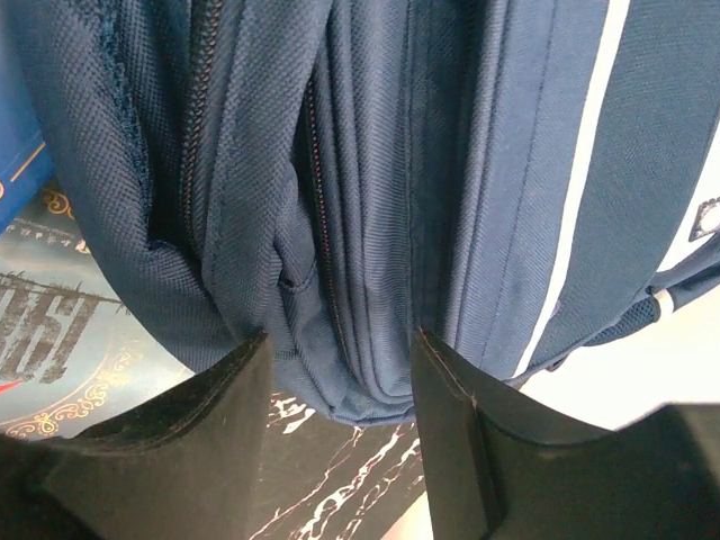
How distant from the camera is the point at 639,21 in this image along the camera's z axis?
15.7cm

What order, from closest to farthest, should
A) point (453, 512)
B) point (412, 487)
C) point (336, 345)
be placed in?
1. point (453, 512)
2. point (336, 345)
3. point (412, 487)

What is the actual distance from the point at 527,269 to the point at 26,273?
0.165m

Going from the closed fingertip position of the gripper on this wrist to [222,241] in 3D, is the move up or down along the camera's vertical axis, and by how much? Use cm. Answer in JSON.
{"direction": "up", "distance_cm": 2.8}

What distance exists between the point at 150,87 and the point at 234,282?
5.2 centimetres

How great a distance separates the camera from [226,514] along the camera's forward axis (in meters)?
0.090

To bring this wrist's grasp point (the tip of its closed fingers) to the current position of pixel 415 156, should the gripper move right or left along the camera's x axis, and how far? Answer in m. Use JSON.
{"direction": "right", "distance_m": 0.021}

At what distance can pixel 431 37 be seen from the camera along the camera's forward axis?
11.9 centimetres

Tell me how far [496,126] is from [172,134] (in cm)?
8.2

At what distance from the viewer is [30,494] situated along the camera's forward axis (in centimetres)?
4.0

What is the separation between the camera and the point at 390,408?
0.210 metres

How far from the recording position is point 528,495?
0.185 feet

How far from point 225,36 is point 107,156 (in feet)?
0.131

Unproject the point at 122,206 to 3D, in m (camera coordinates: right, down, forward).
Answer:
(-0.058, -0.015, 0.117)

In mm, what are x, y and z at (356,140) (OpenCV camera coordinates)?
(-1, -32, 122)

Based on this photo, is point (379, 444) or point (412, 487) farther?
point (412, 487)

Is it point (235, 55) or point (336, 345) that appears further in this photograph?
point (336, 345)

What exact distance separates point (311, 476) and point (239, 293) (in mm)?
237

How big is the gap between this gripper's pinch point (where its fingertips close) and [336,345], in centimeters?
2.4

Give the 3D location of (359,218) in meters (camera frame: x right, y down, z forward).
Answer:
(0.000, -0.014, 0.135)

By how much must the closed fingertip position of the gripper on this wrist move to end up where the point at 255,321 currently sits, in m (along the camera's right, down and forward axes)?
(-0.024, -0.006, -0.012)

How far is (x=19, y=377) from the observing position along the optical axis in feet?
0.520

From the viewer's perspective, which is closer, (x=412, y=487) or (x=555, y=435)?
(x=555, y=435)

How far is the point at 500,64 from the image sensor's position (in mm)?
120

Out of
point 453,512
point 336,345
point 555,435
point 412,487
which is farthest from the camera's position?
point 412,487

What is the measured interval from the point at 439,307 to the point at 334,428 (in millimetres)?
175

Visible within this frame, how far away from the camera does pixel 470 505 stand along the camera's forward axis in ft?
0.253
